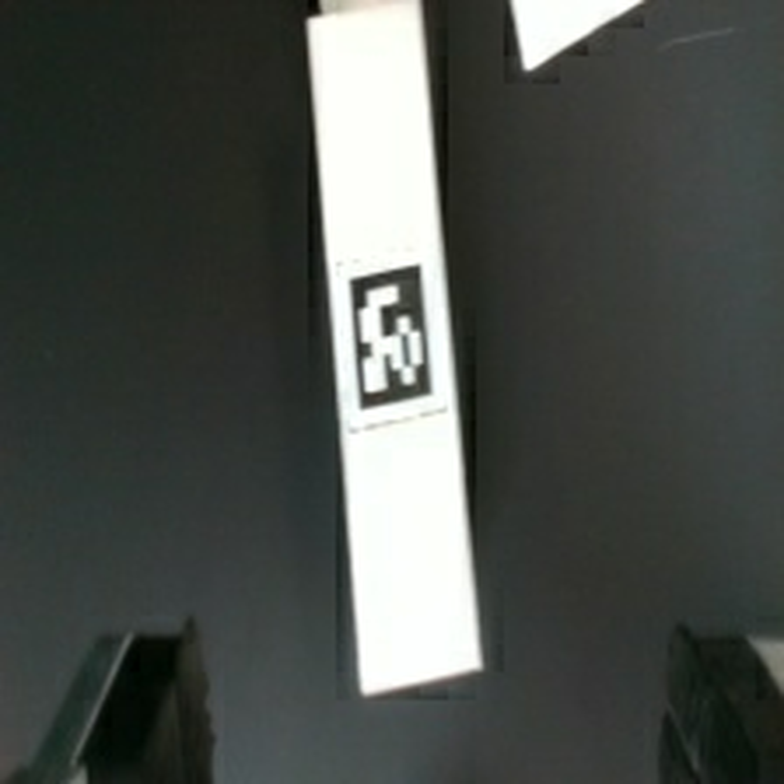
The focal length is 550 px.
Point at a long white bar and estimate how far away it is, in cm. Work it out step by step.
Location: (407, 509)
Endpoints: (338, 350), (450, 341)
Size in the image = sqrt((450 - 338)**2 + (350 - 341)**2) = 112 px
True size ~ 3.0 cm
Distance from the camera = focal length * true size / size in the image = 550 * 3.0 / 112 = 14.7 cm
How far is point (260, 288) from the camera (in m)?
0.175
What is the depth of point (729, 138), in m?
0.179
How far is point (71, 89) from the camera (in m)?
0.177
